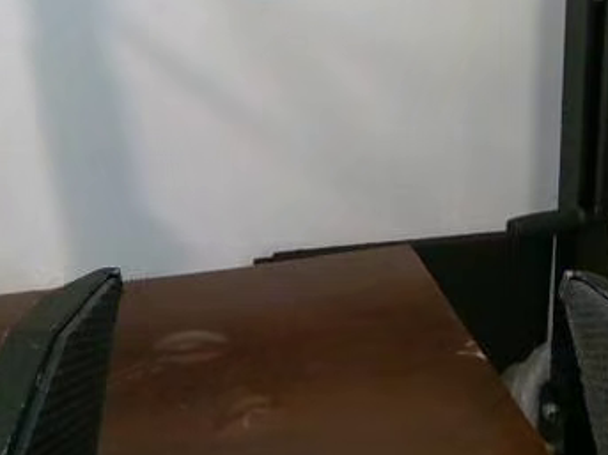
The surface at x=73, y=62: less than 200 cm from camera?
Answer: yes
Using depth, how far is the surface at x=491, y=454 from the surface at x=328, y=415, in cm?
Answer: around 8.4 cm
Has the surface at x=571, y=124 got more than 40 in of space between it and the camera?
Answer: no
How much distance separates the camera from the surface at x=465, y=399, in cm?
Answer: around 38.7 cm
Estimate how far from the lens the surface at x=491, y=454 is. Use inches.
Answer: around 13.5 in
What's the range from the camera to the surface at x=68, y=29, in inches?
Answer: around 33.6 in
